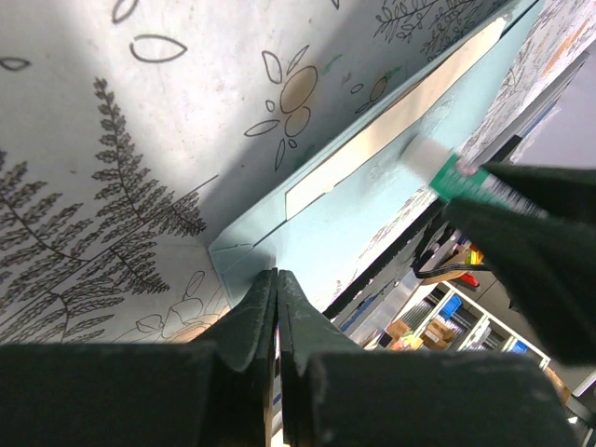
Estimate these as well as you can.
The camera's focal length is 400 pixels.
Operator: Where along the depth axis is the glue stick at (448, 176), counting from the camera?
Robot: The range from the camera to the glue stick at (448, 176) is 173 millimetres.
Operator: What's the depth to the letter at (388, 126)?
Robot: Relative to the camera, the letter at (388, 126) sits at a depth of 148 millimetres.
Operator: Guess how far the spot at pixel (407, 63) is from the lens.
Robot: The distance from the camera to the spot at pixel (407, 63) is 132 millimetres.
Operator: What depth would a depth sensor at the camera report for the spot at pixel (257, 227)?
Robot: Seen from the camera, the spot at pixel (257, 227) lies at a depth of 119 millimetres.
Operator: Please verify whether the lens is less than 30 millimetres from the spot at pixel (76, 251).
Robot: No
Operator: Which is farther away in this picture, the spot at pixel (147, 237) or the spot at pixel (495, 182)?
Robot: Of the spot at pixel (147, 237) and the spot at pixel (495, 182), the more distant from the viewpoint is the spot at pixel (495, 182).
